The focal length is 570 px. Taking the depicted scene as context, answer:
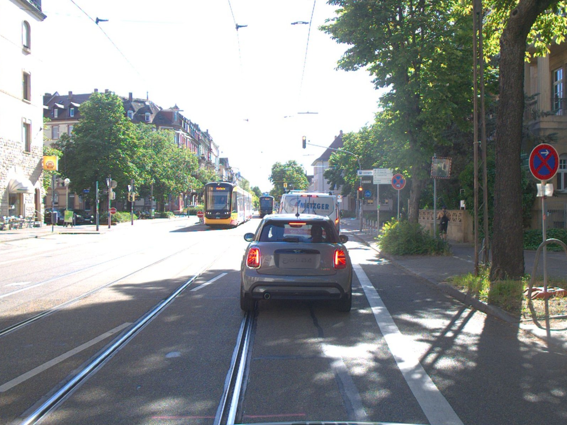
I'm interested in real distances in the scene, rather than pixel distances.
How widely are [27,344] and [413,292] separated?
724cm

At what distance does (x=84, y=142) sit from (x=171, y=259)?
4612 cm

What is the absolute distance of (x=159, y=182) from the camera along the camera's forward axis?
7978cm

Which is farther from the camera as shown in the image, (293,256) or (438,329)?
(293,256)

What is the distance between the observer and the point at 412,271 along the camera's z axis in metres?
15.6

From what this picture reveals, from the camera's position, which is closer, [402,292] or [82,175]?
[402,292]

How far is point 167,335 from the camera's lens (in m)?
7.03

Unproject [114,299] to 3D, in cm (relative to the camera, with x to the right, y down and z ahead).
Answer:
(-286, 140, 985)

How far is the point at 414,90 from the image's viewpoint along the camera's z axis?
18471mm

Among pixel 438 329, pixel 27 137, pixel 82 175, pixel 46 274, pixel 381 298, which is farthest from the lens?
pixel 82 175

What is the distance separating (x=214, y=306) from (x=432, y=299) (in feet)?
13.3

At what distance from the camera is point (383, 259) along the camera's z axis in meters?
19.0

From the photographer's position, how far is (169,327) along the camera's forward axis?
758 centimetres

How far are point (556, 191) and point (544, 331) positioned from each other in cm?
1991

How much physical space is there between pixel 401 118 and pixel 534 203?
436 inches

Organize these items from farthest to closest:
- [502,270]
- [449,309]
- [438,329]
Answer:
[502,270], [449,309], [438,329]

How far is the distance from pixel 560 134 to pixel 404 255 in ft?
41.3

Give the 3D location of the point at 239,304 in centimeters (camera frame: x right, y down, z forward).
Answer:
(-71, 142, 936)

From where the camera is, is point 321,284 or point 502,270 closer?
point 321,284

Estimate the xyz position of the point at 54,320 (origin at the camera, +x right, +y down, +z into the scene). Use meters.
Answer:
(-3.14, 1.42, 8.00)

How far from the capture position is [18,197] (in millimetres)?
40898

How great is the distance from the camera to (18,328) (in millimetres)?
7592

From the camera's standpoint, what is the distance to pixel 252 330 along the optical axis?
8166mm
